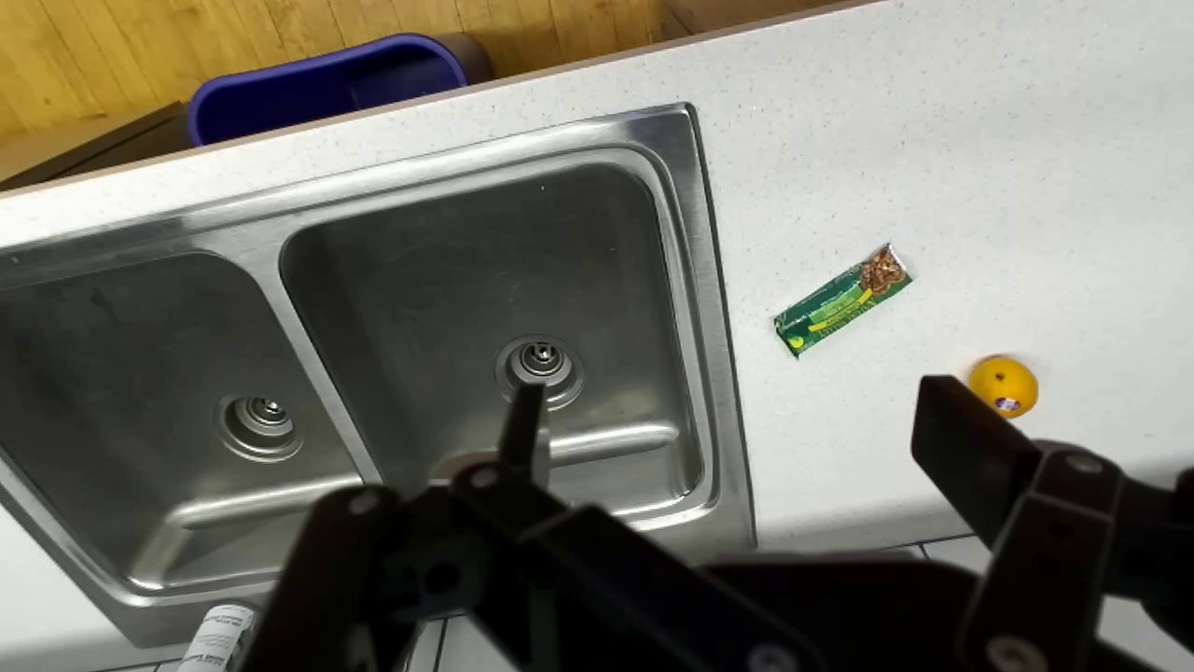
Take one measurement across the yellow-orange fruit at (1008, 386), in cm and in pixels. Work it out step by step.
True size: about 7.6 cm
Endpoints: (978, 361), (1032, 407)
Apparent size = sqrt((1032 - 978)^2 + (407 - 361)^2) = 71 px
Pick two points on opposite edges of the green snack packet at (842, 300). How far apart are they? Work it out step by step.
True size: about 13.0 cm
Endpoints: (783, 340), (900, 262)
Apparent size = sqrt((900 - 783)^2 + (340 - 262)^2) = 141 px
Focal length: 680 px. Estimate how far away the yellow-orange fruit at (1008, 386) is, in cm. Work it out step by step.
Depth = focal length * true size / apparent size = 680 * 7.6 / 71 = 72.8 cm
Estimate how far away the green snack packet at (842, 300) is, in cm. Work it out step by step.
Depth = focal length * true size / apparent size = 680 * 13.0 / 141 = 62.7 cm
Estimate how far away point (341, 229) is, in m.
0.731
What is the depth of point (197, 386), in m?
0.844
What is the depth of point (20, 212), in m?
0.603
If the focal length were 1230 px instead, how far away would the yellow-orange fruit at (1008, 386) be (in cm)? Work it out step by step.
Depth = focal length * true size / apparent size = 1230 * 7.6 / 71 = 131.7 cm
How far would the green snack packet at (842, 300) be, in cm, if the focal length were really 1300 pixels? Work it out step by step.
Depth = focal length * true size / apparent size = 1300 * 13.0 / 141 = 119.9 cm
